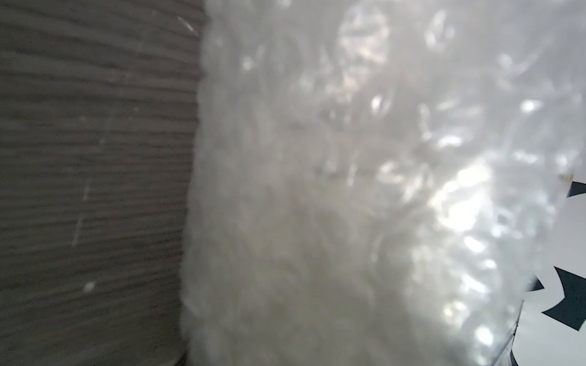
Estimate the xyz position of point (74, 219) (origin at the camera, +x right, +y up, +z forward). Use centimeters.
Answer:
(-5.0, -0.8, 7.0)

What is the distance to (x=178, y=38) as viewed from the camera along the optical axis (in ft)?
0.235

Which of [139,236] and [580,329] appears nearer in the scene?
[139,236]

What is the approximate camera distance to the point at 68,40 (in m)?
0.061

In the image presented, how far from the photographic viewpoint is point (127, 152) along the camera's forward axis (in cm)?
7.2

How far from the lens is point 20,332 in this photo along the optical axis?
7.0 centimetres

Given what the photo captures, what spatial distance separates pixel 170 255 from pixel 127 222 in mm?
16

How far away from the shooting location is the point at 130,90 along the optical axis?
0.069m

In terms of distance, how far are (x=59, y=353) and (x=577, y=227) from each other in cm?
74.8

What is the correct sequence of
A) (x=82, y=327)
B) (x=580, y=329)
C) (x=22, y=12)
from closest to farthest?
(x=22, y=12) < (x=82, y=327) < (x=580, y=329)

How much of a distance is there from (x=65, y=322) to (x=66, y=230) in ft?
0.075

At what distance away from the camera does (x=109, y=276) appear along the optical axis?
0.078 metres

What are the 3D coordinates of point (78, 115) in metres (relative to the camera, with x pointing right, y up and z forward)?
(-0.046, 0.014, 0.065)

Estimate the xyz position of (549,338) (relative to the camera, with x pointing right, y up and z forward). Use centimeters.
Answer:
(50.9, -29.0, 53.0)

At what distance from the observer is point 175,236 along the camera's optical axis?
0.284ft

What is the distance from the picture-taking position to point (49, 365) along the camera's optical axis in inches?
3.00

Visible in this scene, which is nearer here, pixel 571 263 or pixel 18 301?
pixel 18 301

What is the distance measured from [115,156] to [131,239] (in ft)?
0.070

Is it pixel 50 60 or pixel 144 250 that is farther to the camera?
pixel 144 250

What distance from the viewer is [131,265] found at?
8.1 cm

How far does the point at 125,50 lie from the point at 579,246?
748mm

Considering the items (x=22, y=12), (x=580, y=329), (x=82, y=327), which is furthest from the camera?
(x=580, y=329)

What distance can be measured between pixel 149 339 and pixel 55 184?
51mm
